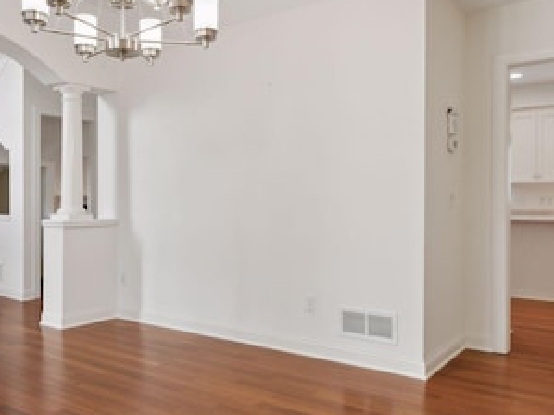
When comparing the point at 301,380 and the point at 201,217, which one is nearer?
the point at 301,380

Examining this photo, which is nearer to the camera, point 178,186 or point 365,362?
point 365,362

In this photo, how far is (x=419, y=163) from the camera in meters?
3.77

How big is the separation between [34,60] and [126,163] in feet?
4.23

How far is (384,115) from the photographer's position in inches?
153

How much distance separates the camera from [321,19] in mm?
4143

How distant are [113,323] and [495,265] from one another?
3.42m

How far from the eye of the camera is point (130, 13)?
4.96 m

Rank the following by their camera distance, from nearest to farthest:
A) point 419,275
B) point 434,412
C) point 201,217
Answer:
point 434,412 < point 419,275 < point 201,217

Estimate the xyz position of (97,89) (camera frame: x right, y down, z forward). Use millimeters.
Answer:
(-1818, -1182, 5192)

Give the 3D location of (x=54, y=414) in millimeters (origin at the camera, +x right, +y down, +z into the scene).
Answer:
(-1250, 1155, 2862)

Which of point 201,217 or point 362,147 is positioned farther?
point 201,217

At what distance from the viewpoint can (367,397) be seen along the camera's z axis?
11.0 ft

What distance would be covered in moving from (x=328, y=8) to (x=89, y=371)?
3.18m

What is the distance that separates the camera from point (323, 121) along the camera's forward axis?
414 cm

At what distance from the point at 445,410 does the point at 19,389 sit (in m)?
2.56

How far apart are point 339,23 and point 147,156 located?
2.20m

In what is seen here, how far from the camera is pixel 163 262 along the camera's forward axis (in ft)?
16.5

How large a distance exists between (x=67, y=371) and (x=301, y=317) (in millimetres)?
1795

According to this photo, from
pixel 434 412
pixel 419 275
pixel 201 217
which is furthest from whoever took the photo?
pixel 201 217

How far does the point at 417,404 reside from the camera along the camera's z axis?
3255 mm

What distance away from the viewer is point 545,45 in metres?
4.30

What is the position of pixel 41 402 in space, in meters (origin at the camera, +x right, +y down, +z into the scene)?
(-1.39, 1.15, 3.01)
